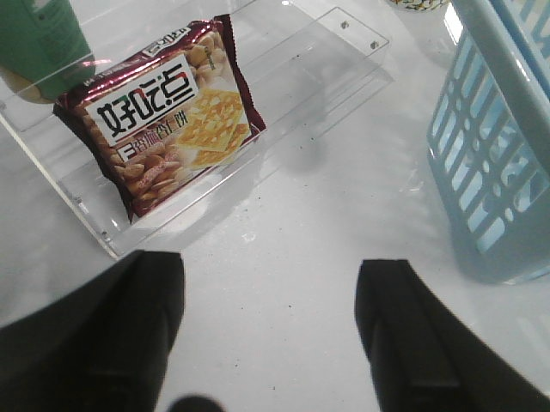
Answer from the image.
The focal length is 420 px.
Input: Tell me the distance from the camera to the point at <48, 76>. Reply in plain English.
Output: 29.1 cm.
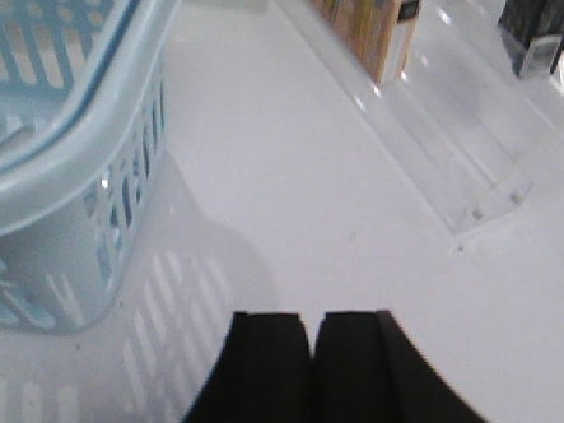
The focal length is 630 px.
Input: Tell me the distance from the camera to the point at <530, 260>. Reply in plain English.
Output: 40.9 cm.
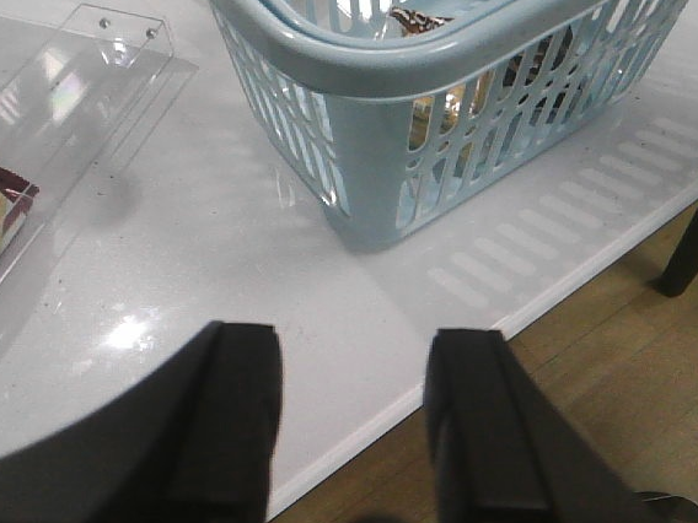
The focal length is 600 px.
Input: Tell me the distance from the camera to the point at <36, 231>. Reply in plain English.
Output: 41.0 cm.
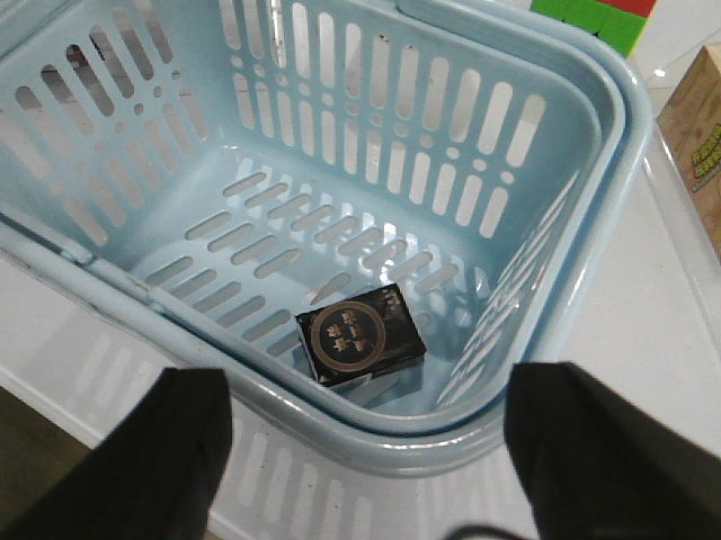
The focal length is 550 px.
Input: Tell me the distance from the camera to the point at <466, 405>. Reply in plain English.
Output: 18.5 cm.
